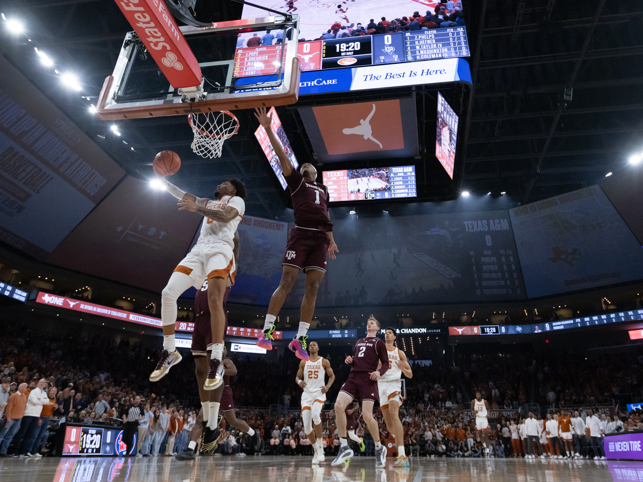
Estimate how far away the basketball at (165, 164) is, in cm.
458.2
